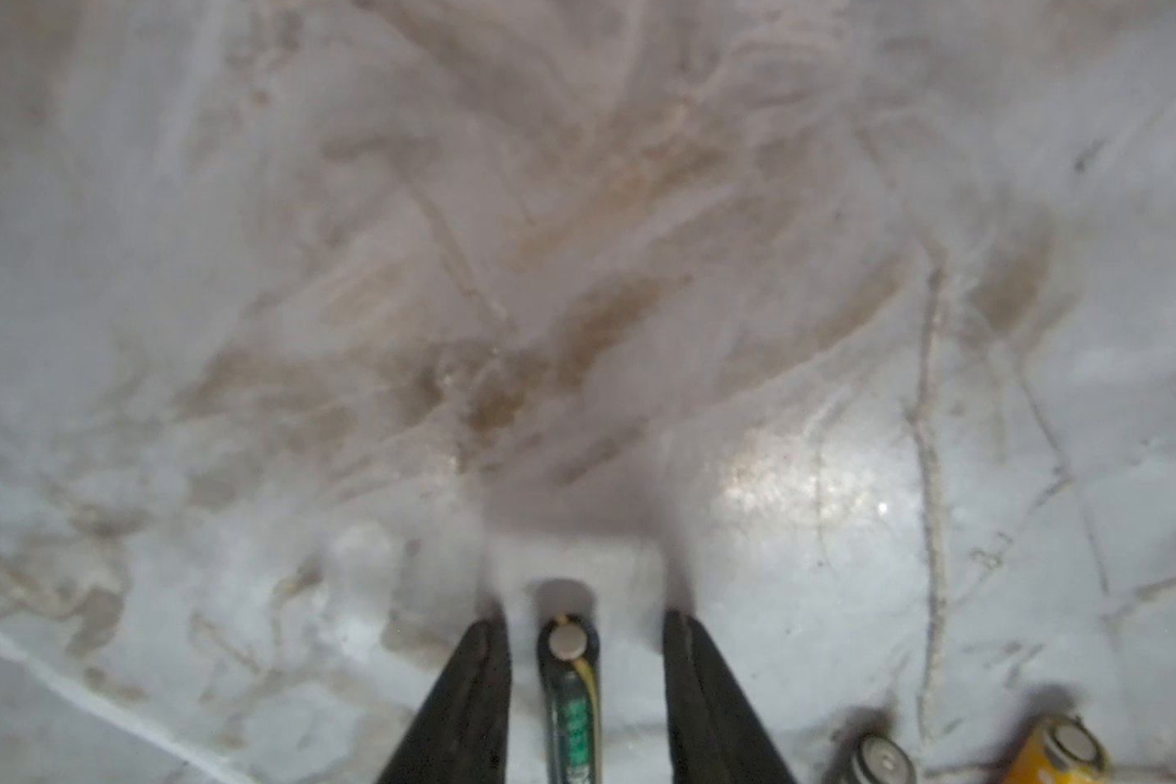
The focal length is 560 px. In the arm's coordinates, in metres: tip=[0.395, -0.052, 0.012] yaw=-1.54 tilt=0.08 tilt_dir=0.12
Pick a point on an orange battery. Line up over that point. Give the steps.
Orange battery: pixel (1058, 769)
Where the gripper would land: (590, 649)
Gap right in the image ≈ 0.081 m
Gap up in the image ≈ -0.021 m
Image right, in the arm's axes = (cos(yaw), sin(yaw)) = (cos(-1.54), sin(-1.54)) = (0.031, -1.000)
Image up, in the arm's axes = (-sin(yaw), cos(yaw)) = (1.000, 0.031)
Move = gap right × image right + gap up × image up = 0.081 × (0.031, -1.000) + (-0.021) × (1.000, 0.031) = (-0.018, -0.082) m
Goal = tip + move = (0.395, -0.052) + (-0.018, -0.082) = (0.377, -0.134) m
Distance to move = √((-0.018)² + (-0.082)²) = 0.084 m
Lined up to begin with (within 0.02 m)? 0.084 ≥ 0.02, so no
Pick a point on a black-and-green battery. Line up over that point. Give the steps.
Black-and-green battery: pixel (568, 641)
Where the gripper would land: (590, 649)
Gap right in the image ≈ -0.004 m
Gap up in the image ≈ 0.005 m
Image right, in the arm's axes = (cos(yaw), sin(yaw)) = (cos(-1.54), sin(-1.54)) = (0.031, -1.000)
Image up, in the arm's axes = (-sin(yaw), cos(yaw)) = (1.000, 0.031)
Move = gap right × image right + gap up × image up = -0.004 × (0.031, -1.000) + 0.005 × (1.000, 0.031) = (0.005, 0.004) m
Goal = tip + move = (0.395, -0.052) + (0.005, 0.004) = (0.400, -0.048) m
Distance to move = √(0.005² + 0.004²) = 0.006 m
Lined up to begin with (within 0.02 m)? 0.006 < 0.02, so yes
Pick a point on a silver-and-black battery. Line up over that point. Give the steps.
Silver-and-black battery: pixel (876, 779)
Where the gripper would land: (590, 649)
Gap right in the image ≈ 0.051 m
Gap up in the image ≈ -0.025 m
Image right, in the arm's axes = (cos(yaw), sin(yaw)) = (cos(-1.54), sin(-1.54)) = (0.031, -1.000)
Image up, in the arm's axes = (-sin(yaw), cos(yaw)) = (1.000, 0.031)
Move = gap right × image right + gap up × image up = 0.051 × (0.031, -1.000) + (-0.025) × (1.000, 0.031) = (-0.023, -0.052) m
Goal = tip + move = (0.395, -0.052) + (-0.023, -0.052) = (0.372, -0.104) m
Distance to move = √((-0.023)² + (-0.052)²) = 0.057 m
Lined up to begin with (within 0.02 m)? 0.057 ≥ 0.02, so no
